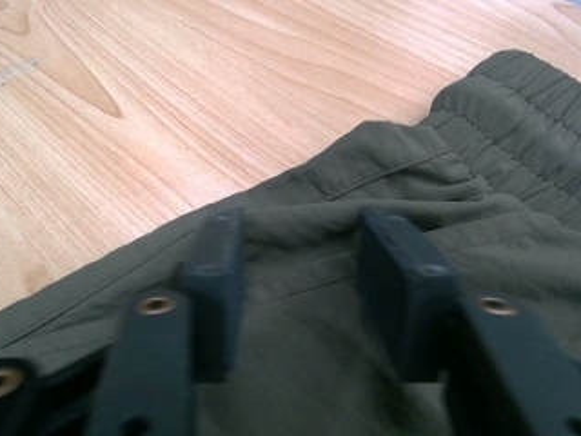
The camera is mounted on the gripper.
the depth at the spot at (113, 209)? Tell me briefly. That's 121 mm.
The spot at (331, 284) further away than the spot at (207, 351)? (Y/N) Y
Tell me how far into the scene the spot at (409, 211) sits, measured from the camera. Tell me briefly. Close to 106 mm.
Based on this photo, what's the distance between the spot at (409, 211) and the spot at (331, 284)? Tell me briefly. Around 29 mm, point to point.
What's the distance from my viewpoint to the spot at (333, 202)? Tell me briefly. I'd say 106 mm.
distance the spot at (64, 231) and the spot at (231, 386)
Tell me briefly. Close to 72 mm.
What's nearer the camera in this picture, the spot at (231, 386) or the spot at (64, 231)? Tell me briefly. Going with the spot at (231, 386).
